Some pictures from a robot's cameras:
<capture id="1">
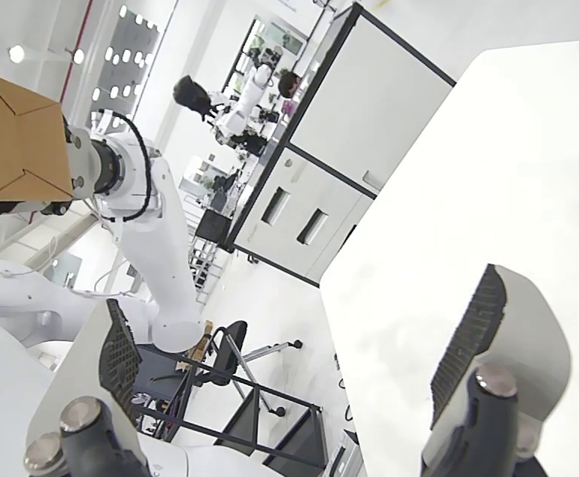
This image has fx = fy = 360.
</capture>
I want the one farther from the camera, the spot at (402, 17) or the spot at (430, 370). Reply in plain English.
The more distant is the spot at (402, 17).

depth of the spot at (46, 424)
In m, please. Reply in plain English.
The camera is 0.08 m from the spot at (46, 424).

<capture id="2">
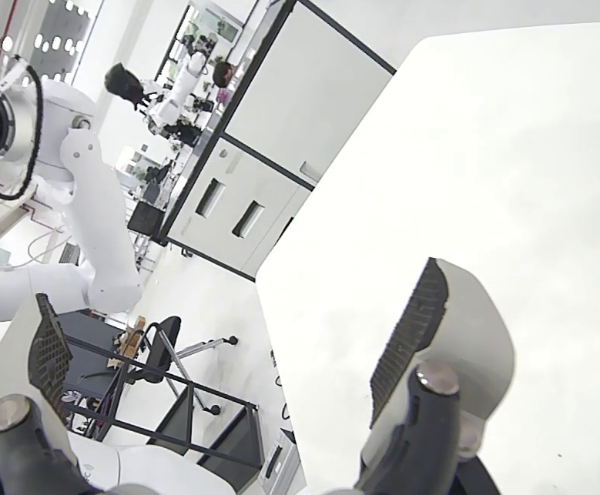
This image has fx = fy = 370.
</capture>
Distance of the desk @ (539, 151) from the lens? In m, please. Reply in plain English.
Looks like 0.41 m.

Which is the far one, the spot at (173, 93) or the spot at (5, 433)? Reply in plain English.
Probably the spot at (173, 93).

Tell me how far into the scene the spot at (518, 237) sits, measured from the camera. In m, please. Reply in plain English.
Roughly 0.38 m.

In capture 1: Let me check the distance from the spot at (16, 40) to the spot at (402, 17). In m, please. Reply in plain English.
It's about 5.34 m.

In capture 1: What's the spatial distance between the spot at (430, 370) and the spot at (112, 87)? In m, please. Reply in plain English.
roughly 7.48 m

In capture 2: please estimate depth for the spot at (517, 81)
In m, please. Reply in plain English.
0.48 m, roughly.

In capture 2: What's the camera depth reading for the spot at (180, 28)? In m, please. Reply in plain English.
Close to 6.19 m.

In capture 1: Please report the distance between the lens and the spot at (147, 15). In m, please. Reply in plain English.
Looks like 6.47 m.

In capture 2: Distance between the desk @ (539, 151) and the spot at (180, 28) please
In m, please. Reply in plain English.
~7.18 m

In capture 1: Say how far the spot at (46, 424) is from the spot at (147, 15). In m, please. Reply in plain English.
Just about 7.79 m.

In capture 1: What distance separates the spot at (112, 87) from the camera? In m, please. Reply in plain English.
6.58 m.

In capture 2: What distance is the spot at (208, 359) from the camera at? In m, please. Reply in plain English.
Around 2.71 m.

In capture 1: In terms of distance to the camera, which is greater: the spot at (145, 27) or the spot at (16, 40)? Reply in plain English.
It would be the spot at (145, 27).

